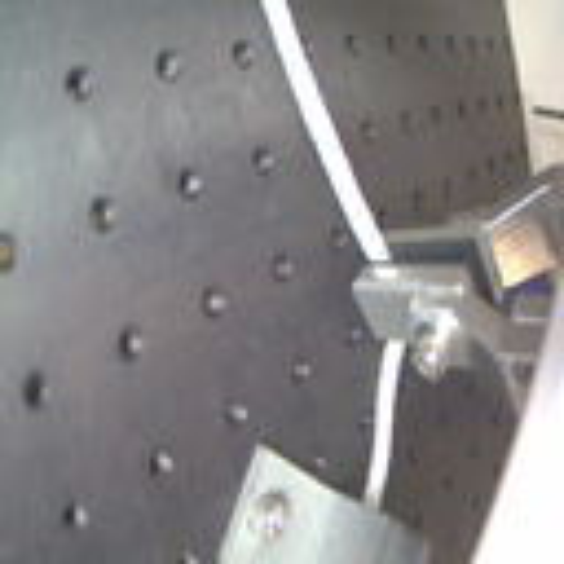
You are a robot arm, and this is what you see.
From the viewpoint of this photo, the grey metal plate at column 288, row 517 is 5.1 inches away.
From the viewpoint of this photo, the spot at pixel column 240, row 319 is 5.1 inches away.
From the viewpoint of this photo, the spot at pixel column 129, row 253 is 4.3 inches away.
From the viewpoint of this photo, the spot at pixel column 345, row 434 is 6.2 inches away.
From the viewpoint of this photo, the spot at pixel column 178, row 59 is 4.6 inches away.
